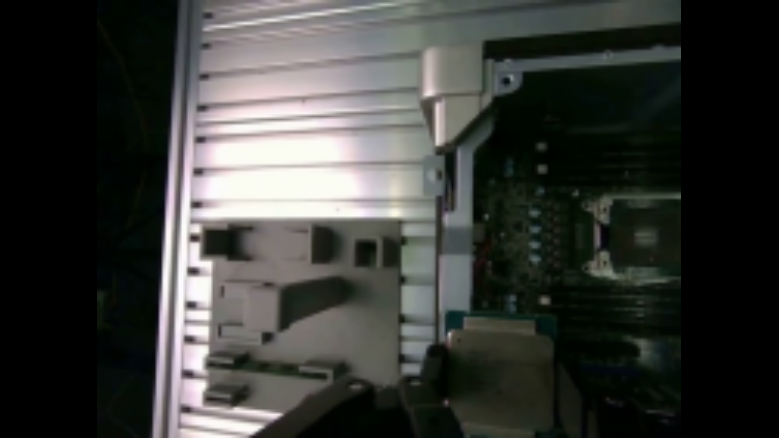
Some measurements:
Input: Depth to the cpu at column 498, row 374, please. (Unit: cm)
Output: ~14.9 cm
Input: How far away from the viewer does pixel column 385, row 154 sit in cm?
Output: ~37.8 cm
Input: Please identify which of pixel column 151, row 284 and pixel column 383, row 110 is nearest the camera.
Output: pixel column 383, row 110
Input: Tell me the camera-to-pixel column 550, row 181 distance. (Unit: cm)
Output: ~32.2 cm
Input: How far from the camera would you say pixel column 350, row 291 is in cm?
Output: ~37.2 cm
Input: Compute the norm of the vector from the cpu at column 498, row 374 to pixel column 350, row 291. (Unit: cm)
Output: ~23.8 cm
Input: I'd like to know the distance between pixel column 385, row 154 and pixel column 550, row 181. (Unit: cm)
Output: ~16.2 cm
